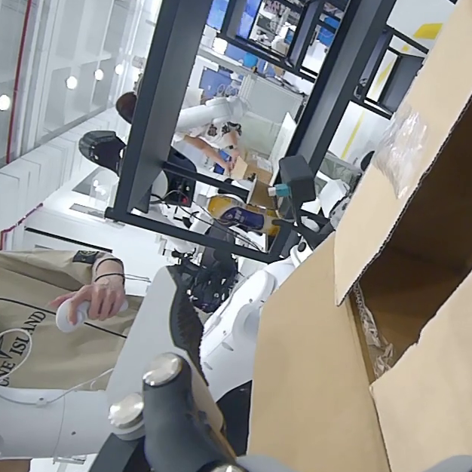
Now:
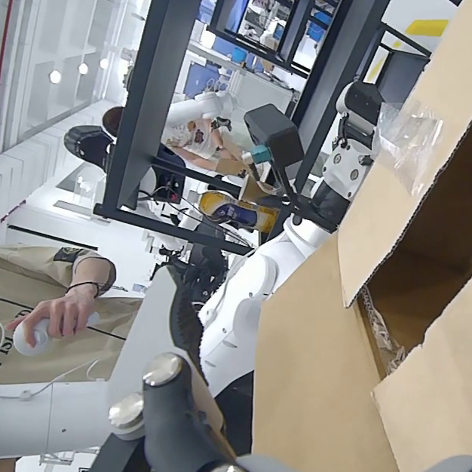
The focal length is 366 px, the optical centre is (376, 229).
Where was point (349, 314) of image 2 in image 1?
[341, 311]
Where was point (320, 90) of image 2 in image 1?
[327, 93]
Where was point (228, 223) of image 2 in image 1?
[237, 226]
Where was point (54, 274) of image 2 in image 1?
[74, 274]
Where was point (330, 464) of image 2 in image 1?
[318, 458]
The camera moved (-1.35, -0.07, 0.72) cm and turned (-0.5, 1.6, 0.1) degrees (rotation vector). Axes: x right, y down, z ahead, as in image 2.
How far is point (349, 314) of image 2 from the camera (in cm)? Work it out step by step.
Match in image 1: (341, 311)
Lens distortion: small
With the camera's turn undone = (341, 311) rotated by (0.5, -1.6, -0.1) degrees = (331, 308)
Parallax in x = 331 - 349 = -18 px
Pixels from centre = 331 - 376 = -45 px
Depth = (focal length * move right - pixels from centre * move ahead) / parallax = (366 * (-1.35) - (-45) * 0.72) / (-18) = (-494.1 - (-32.4)) / (-18) = -461.7 / (-18) = 25.6 cm
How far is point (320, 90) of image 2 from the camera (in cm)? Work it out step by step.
Match in image 1: (327, 93)
Lens distortion: small
With the camera's turn undone = (327, 93) rotated by (0.5, -1.6, -0.1) degrees = (316, 89)
Parallax in x = 316 - 320 = -4 px, too small to triangulate
Depth by eye ≈ 86.6 cm
